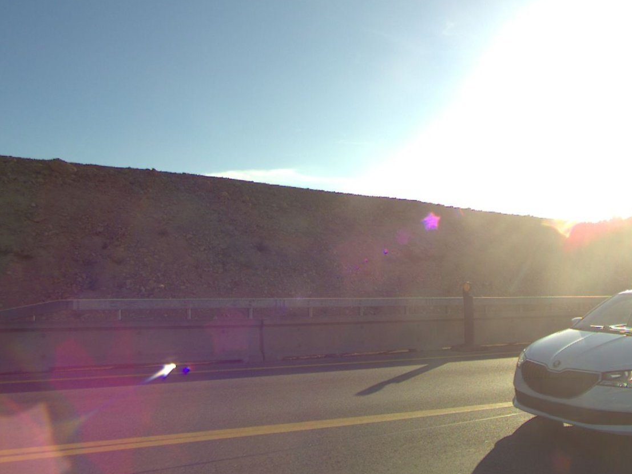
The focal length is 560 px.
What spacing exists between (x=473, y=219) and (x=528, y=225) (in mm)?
4143

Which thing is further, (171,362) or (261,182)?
(261,182)

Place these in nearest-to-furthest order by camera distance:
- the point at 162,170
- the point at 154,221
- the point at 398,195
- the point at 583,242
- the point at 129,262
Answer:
1. the point at 129,262
2. the point at 154,221
3. the point at 162,170
4. the point at 398,195
5. the point at 583,242

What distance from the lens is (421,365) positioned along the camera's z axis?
968cm

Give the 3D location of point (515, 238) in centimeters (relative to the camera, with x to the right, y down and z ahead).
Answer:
(969, 9, 2728)

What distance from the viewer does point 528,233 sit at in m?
28.5

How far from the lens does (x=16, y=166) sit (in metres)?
18.2

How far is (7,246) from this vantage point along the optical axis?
1438 centimetres

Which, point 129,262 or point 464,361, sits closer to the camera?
point 464,361

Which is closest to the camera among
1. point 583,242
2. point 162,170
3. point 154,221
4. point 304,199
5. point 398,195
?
point 154,221

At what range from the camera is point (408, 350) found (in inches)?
464

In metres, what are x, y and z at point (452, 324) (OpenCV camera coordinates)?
(3.19, 1.98, 13.06)

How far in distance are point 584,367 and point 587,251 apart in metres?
26.0

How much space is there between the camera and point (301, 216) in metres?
21.1

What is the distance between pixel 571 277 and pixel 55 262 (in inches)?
831

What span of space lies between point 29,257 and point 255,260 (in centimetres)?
617

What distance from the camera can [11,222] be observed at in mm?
15312

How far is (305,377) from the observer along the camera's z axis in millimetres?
8466

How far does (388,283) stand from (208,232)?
6011mm

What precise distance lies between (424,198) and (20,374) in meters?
22.4

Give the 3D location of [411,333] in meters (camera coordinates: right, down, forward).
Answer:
(2.14, 2.08, 12.42)

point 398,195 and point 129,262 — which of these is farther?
point 398,195

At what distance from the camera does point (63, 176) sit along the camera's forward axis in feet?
59.8
